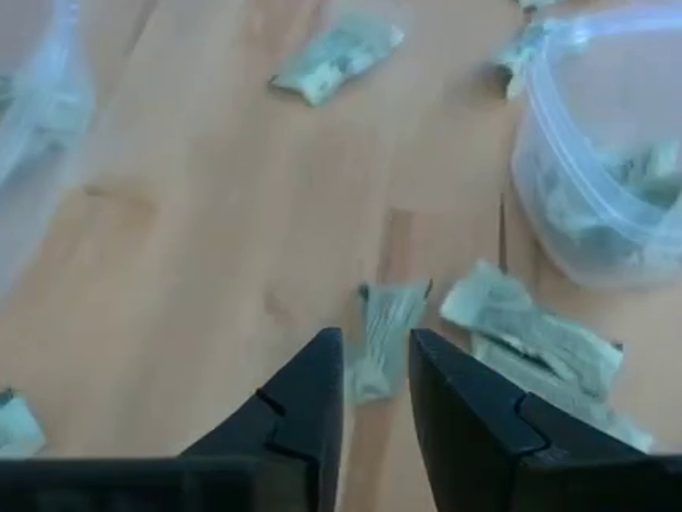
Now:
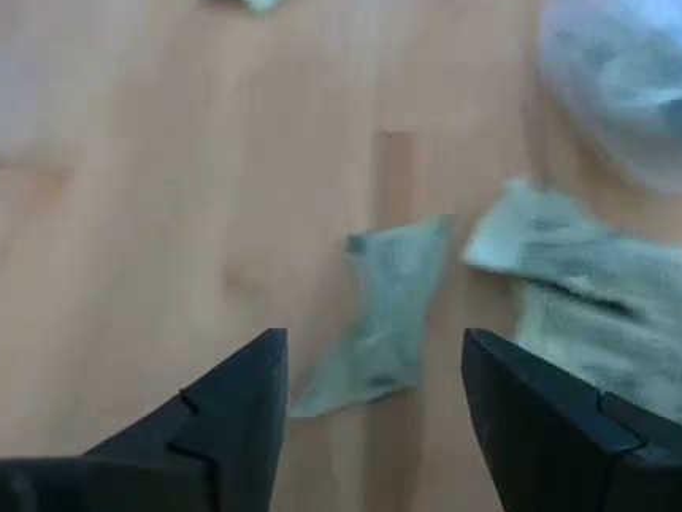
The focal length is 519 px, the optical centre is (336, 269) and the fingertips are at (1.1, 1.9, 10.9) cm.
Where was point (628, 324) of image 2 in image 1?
[543, 374]
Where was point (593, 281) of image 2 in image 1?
[524, 340]
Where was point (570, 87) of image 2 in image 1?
[530, 199]
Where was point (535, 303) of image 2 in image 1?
[483, 351]
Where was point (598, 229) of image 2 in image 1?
[533, 304]
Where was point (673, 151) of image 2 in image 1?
[590, 257]
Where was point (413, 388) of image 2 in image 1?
[391, 399]
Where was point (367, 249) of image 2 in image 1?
[370, 296]
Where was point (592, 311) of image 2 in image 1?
[520, 362]
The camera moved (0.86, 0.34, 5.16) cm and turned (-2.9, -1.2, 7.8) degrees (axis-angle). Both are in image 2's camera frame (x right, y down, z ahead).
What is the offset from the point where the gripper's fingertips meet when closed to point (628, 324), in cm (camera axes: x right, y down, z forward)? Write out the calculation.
Same point in image 1: (543, 374)
Lens distortion: small
Corrected for the turn = (543, 374) rotated by (2.9, 1.2, -7.8) degrees = (565, 318)
Disparity in x = 565 − 628 = -63 px
Pixels from centre = 565 − 336 = 229 px
Depth = (focal length × move right − pixels from centre × move ahead) / disparity = (519 × 0.86 − 229 × 5.16) / (-63) = (446.34 − 1181.64) / (-63) = -735.3 / (-63) = 11.7 cm
Right of the camera = (x − centre x) × depth / focal length = (628 − 336) × 11.7 / 519 = 6.6 cm
Down from the camera = (y − centre y) × depth / focal length = (324 − 269) × 11.7 / 519 = 1.2 cm
From the fingertips = (right, down, depth) − fingertips = (6.6, 1.2, 11.7) − (1.1, 1.9, 10.9) = (5.5, -0.7, 0.8) cm
Between the fingers? no
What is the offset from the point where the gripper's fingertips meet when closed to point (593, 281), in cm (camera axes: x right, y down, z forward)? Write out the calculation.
Same point in image 1: (524, 340)
Lens distortion: small
Corrected for the turn = (524, 340) rotated by (2.9, 1.2, -7.8) degrees = (542, 287)
Disparity in x = 542 − 593 = -51 px
Pixels from centre = 542 − 336 = 206 px
Depth = (focal length × move right − pixels from centre × move ahead) / disparity = (519 × 0.86 − 206 × 5.16) / (-51) = (446.34 − 1062.96) / (-51) = -616.62 / (-51) = 12.1 cm
Right of the camera = (x − centre x) × depth / focal length = (593 − 336) × 12.1 / 519 = 6.0 cm
Down from the camera = (y − centre y) × depth / focal length = (281 − 269) × 12.1 / 519 = 0.3 cm
From the fingertips = (right, down, depth) − fingertips = (6.0, 0.3, 12.1) − (1.1, 1.9, 10.9) = (4.9, -1.6, 1.2) cm
Between the fingers? no
